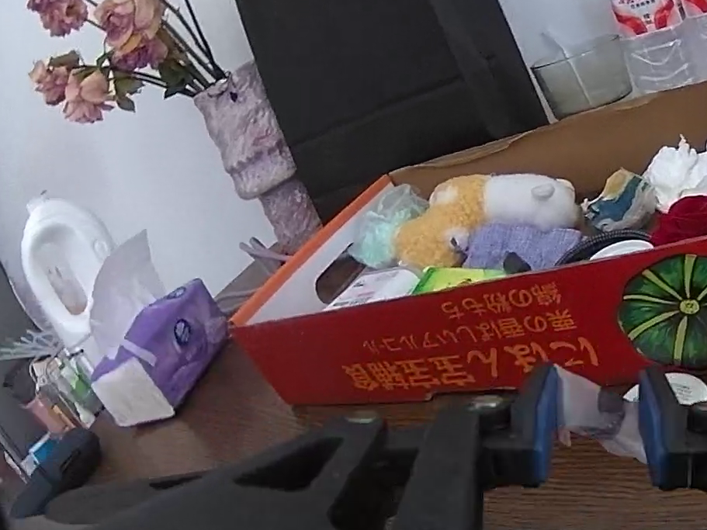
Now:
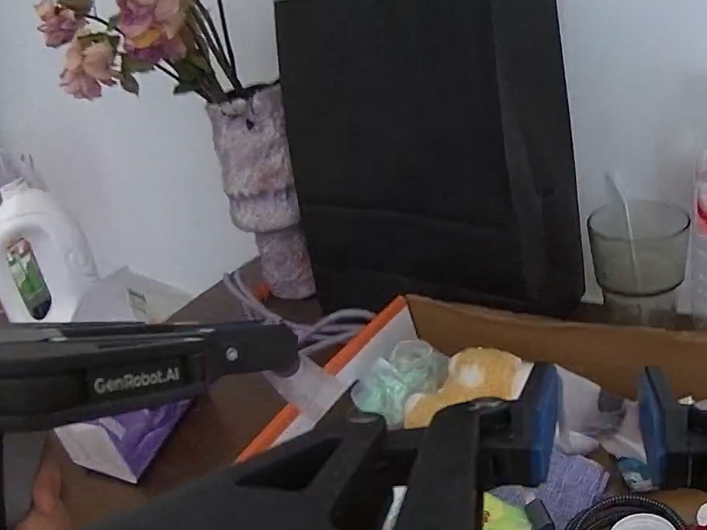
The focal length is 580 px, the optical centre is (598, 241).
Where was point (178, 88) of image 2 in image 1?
[167, 93]
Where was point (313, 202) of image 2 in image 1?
[299, 142]
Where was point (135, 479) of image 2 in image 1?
[172, 411]
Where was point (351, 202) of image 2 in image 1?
[331, 123]
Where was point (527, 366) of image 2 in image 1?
[496, 177]
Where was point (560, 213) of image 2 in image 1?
[508, 71]
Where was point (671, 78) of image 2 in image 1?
out of view
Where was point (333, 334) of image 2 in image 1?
hidden
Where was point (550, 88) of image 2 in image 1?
out of view
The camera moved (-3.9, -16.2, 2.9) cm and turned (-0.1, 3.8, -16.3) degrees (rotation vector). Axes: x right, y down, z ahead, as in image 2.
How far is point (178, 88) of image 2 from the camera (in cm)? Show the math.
Match in image 1: (167, 93)
Lens distortion: too large to triangulate
Depth ≈ 47.4 cm
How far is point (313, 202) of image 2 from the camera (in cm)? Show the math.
Match in image 1: (299, 142)
Lens distortion: too large to triangulate
Depth ≈ 50.5 cm
